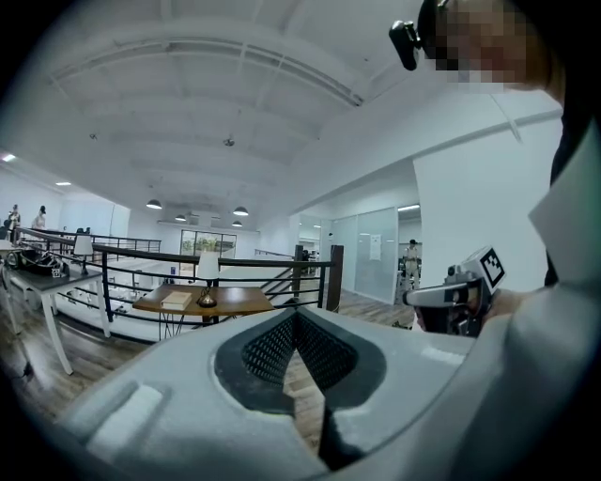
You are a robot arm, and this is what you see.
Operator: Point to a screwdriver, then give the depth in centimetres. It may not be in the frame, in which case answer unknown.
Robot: unknown
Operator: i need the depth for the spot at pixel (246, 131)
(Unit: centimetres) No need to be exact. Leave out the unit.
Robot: 272
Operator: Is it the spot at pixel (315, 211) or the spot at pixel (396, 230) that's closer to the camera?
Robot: spot at pixel (396, 230)
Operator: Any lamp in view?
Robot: yes
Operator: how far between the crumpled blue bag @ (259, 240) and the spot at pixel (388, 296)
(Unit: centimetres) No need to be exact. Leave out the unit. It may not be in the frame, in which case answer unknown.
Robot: unknown
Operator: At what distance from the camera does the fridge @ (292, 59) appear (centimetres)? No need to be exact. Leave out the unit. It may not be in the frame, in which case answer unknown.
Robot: unknown
